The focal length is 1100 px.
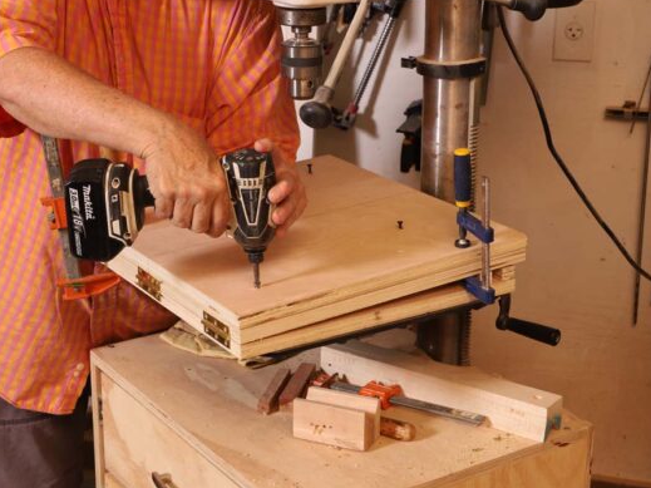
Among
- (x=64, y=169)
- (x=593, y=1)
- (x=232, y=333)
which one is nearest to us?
(x=232, y=333)

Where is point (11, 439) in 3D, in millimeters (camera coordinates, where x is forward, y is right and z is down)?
(1504, -426, 266)

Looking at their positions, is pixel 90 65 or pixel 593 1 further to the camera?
pixel 593 1

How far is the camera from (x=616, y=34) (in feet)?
6.35

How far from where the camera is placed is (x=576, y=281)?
6.97ft

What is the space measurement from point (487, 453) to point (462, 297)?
0.18m

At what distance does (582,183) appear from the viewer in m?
2.05

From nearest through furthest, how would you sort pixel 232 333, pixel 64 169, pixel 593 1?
pixel 232 333 < pixel 64 169 < pixel 593 1

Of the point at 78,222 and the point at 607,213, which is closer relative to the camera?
the point at 78,222

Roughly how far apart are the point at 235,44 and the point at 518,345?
101 centimetres

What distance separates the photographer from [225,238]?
1285mm

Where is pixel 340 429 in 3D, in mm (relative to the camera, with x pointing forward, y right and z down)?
(1203, 17, 203)

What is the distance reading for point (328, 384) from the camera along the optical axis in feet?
4.34

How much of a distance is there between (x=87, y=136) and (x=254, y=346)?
291 millimetres

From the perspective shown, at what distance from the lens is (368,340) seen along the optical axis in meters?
1.45

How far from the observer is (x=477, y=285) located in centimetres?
123

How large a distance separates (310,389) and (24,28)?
0.52 m

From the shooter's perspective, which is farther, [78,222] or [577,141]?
[577,141]

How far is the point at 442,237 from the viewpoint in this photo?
50.1 inches

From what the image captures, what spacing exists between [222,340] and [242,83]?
478mm

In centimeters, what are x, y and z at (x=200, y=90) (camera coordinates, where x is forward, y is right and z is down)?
(148, -17, -21)

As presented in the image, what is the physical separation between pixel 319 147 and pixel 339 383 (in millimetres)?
890

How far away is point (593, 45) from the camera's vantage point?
6.40 feet
